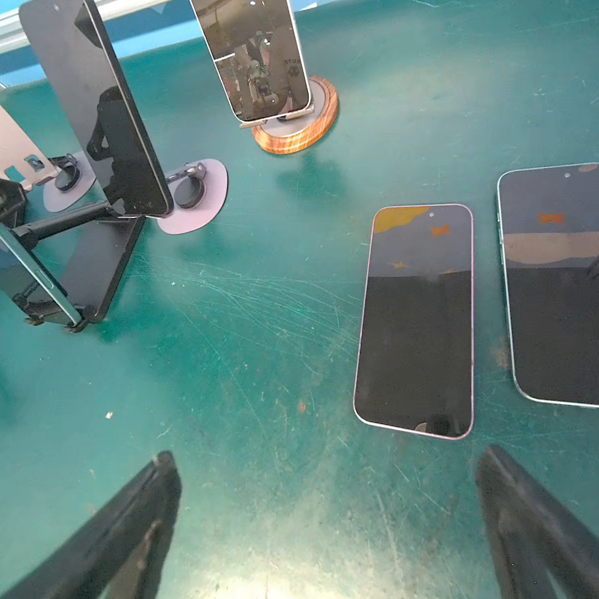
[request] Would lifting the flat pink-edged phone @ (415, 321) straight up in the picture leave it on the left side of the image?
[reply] no
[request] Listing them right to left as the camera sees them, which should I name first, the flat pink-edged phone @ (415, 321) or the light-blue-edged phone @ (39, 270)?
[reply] the flat pink-edged phone
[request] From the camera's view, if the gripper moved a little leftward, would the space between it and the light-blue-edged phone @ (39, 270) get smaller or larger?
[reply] smaller
